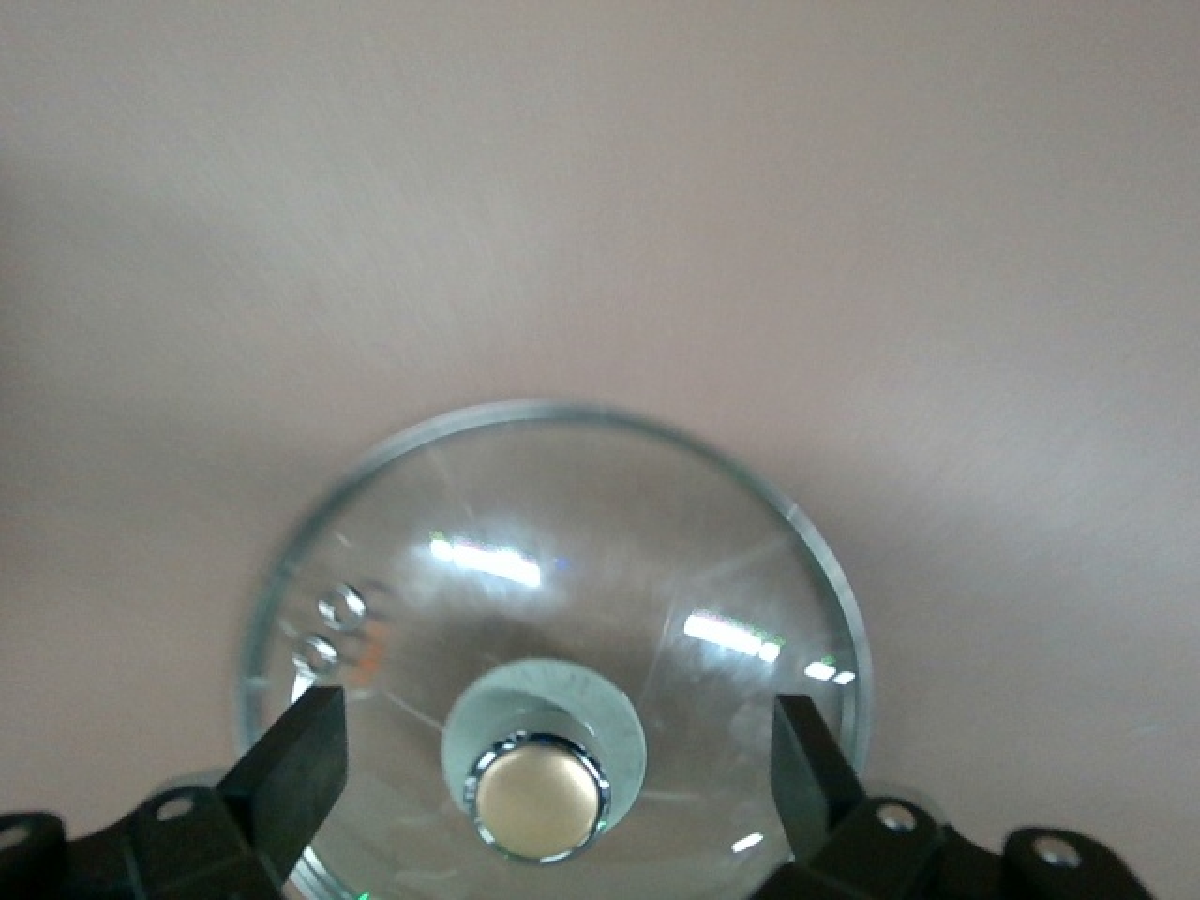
Am I right that the knob @ x=539, y=797 is wider than 8 cm? Answer yes or no. -> No
The lid @ x=563, y=544 vs the knob @ x=539, y=797, which is nearer the lens? -> knob
